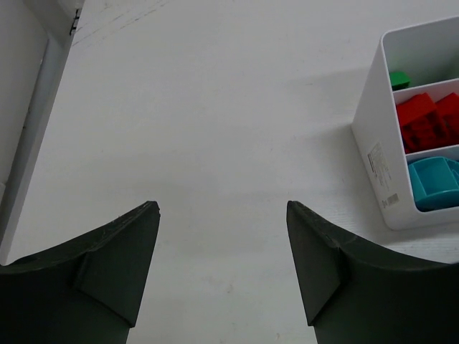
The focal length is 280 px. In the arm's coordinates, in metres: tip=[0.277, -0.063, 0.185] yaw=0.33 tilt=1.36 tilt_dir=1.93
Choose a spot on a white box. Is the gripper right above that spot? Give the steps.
White box: pixel (423, 50)
Spot straight below the gripper: (247, 263)
Offset right in the picture: about 0.178 m
Offset up in the picture: about 0.166 m
Picture right, in the arm's axes = (cos(yaw), sin(yaw)) = (cos(0.33), sin(0.33)) = (0.946, 0.324)
Picture up, in the arm's axes = (-sin(yaw), cos(yaw)) = (-0.324, 0.946)
Move = offset right * picture right + offset up * picture up = 0.178 * (0.946, 0.324) + 0.166 * (-0.324, 0.946) = (0.115, 0.215) m
Target = tip + move = (0.277, -0.063) + (0.115, 0.215) = (0.392, 0.152) m
Distance to move = sqrt(0.115^2 + 0.215^2) = 0.244 m
Lined up (within 0.02 m)? 0.244 >= 0.02, so no
